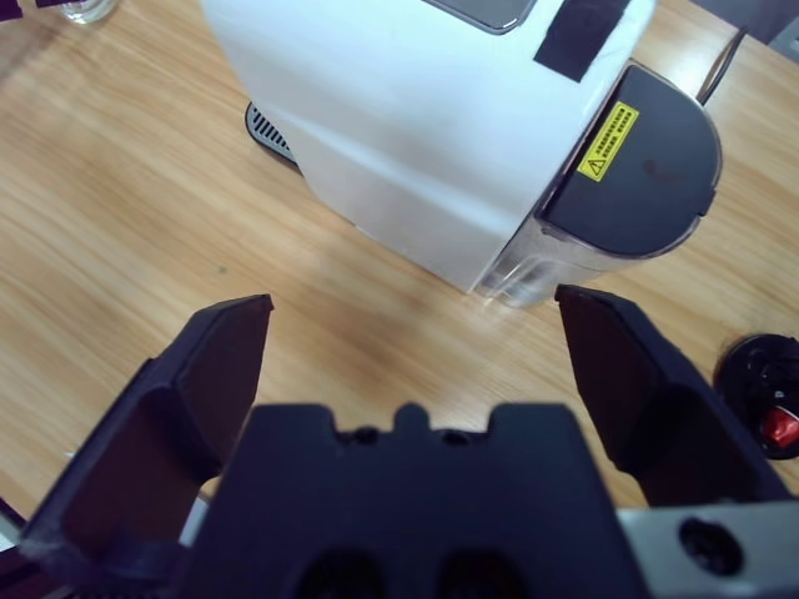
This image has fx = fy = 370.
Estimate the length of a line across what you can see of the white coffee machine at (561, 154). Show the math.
Actual span ≈ 26.3 cm
Endpoints: (294, 154), (720, 154)
Span in pixels = 720 − 294 = 426 px
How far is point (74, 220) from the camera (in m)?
0.351
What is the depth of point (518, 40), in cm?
13.5
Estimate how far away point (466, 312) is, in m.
0.341
